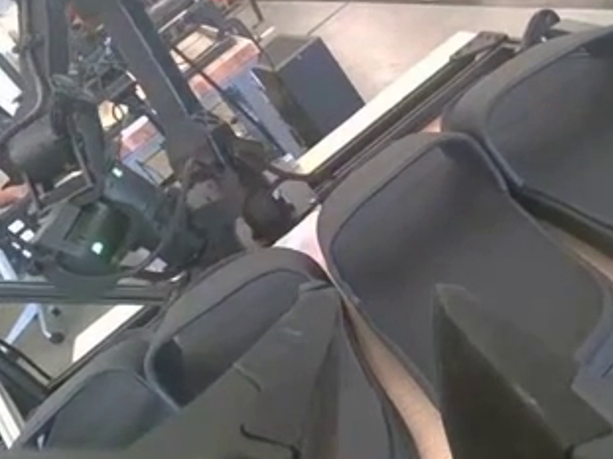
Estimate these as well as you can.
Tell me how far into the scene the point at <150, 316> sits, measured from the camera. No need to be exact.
Approx. 0.84 m.
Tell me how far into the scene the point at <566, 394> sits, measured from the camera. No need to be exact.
Approx. 0.06 m.
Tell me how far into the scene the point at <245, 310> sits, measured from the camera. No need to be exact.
Approx. 0.30 m.
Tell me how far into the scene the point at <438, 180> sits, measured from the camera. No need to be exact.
Approx. 0.29 m.
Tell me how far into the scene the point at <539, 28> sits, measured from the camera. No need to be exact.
Approx. 0.72 m.
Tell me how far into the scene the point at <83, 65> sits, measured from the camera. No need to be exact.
Approx. 0.62 m.
